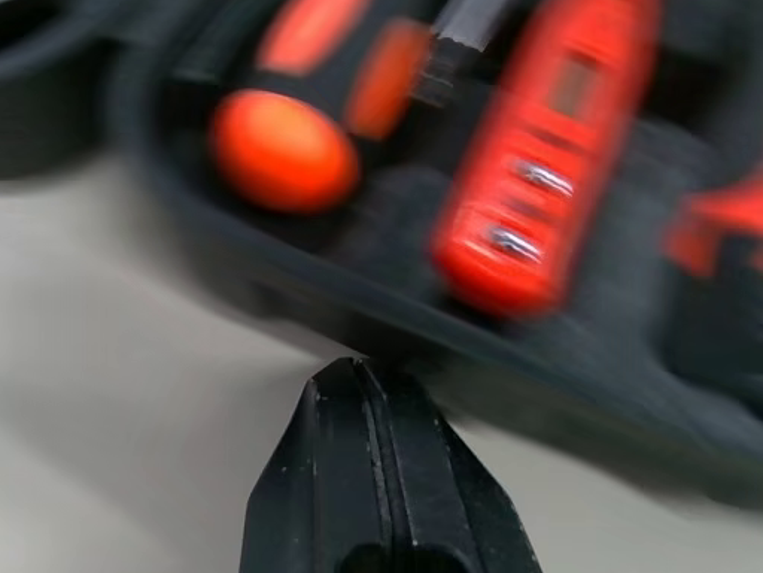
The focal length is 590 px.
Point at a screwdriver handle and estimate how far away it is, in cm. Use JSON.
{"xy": [280, 145], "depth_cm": 9.2}
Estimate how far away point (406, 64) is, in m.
0.101
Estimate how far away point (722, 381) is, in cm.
8.1
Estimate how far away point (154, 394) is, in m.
0.102
